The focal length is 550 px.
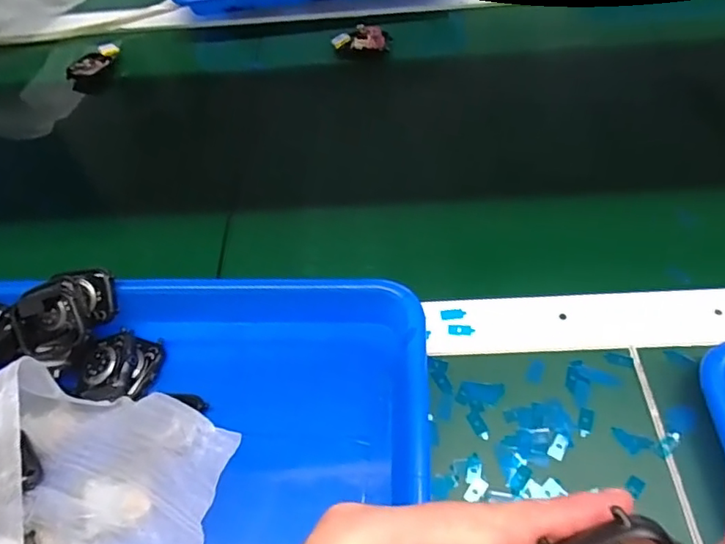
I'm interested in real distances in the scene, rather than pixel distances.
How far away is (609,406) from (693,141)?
76.6 centimetres

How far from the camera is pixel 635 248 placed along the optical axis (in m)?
0.40

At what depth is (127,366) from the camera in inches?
13.22

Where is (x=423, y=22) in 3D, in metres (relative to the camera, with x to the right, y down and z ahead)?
(0.067, -0.276, 0.608)

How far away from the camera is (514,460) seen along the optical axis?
0.31 meters

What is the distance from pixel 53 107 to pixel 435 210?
21.26 inches

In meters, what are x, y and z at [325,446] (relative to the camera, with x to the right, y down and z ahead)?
(-0.021, 0.101, 0.318)

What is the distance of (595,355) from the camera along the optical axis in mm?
344

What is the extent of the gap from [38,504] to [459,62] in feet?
1.70

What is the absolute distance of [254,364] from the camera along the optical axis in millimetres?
344

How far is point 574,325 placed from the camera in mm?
354

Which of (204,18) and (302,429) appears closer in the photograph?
(302,429)

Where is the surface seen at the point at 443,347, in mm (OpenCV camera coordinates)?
(52, 48, 351)

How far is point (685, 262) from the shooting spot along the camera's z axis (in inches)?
14.92

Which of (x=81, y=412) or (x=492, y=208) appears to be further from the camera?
(x=492, y=208)

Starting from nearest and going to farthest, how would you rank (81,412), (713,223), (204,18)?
(81,412), (713,223), (204,18)

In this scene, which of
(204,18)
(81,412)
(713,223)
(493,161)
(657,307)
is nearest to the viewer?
(81,412)

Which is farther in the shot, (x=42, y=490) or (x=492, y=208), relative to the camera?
(x=492, y=208)

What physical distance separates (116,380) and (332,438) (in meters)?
0.14

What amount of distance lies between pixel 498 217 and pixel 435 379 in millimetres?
161

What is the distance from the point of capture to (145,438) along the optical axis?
0.29 meters

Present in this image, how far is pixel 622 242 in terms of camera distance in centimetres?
40.5

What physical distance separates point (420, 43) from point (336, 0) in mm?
104
